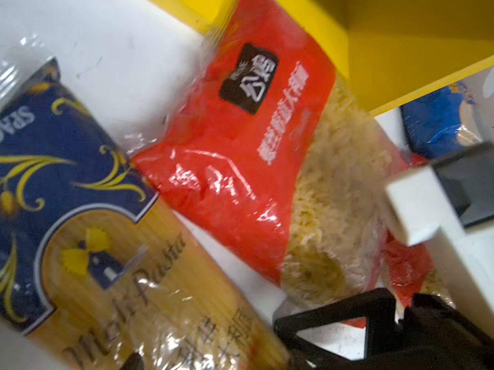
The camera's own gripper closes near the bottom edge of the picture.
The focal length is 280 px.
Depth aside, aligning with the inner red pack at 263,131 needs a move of 3.1 centimeters to the right and 5.1 centimeters up.
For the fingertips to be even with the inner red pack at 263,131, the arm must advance 10.4 centimeters.
